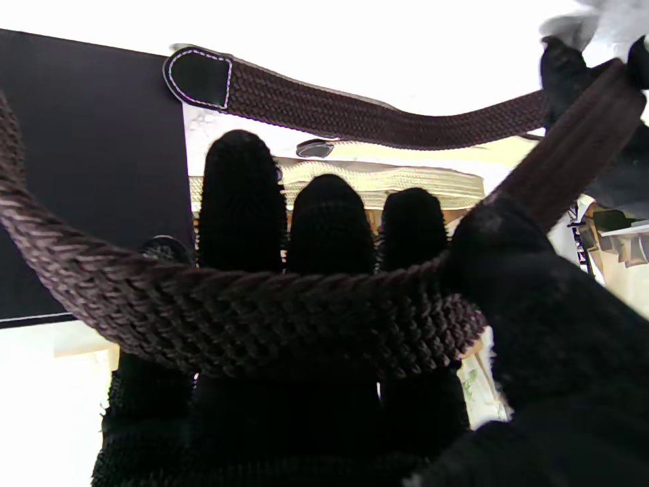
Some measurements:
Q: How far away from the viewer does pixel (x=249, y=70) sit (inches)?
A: It's about 9.5 inches away.
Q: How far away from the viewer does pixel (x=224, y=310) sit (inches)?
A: It's about 3.2 inches away.
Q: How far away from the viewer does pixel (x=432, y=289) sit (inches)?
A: It's about 3.6 inches away.
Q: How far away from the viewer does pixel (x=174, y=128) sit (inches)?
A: It's about 8.2 inches away.
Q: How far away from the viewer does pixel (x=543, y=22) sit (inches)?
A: It's about 9.3 inches away.
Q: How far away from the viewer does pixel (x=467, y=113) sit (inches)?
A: It's about 13.7 inches away.
